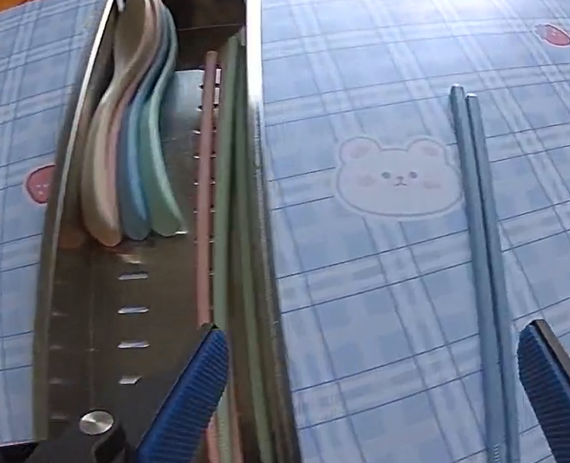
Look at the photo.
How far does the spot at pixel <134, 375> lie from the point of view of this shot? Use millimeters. That's 194 millimetres.
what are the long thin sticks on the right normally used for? they're chopsticks, used for picking up food when eating.
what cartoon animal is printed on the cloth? a white bear face
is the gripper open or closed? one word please open
